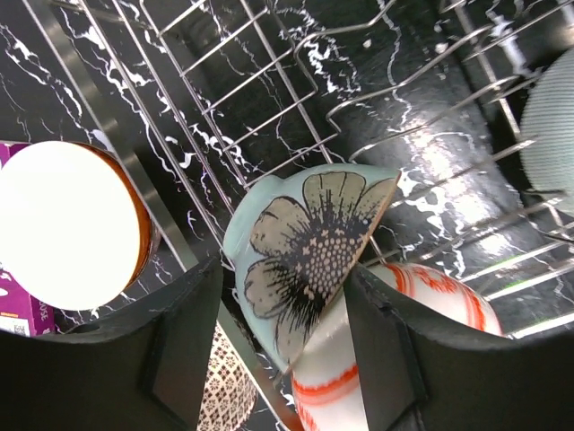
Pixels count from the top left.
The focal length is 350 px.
> Estimate depth: the surface at 549,27. In cm, please.
21.7
> Which is closer to where the photo was taken from, the surface at 329,39 or the surface at 88,128?
surface at 329,39
> What's the range from the camera to the surface at 443,253 in cm?
26.2
> Range to the surface at 178,30 in cm?
26.3
> distance from camera to the surface at 291,297 in cm?
14.3
